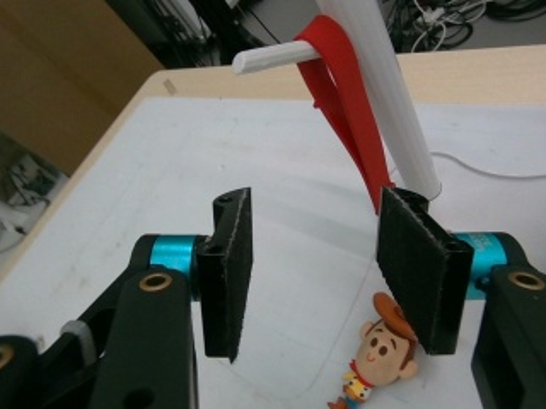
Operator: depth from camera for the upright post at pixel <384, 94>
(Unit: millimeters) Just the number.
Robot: 165
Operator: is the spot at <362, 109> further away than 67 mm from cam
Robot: yep
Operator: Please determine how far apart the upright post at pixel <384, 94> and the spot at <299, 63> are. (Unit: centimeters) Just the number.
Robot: 4.4
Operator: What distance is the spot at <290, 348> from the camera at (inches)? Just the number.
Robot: 9.3
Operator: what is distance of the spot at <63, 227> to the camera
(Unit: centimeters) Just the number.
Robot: 49.1
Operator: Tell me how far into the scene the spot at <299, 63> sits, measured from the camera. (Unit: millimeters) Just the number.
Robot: 147
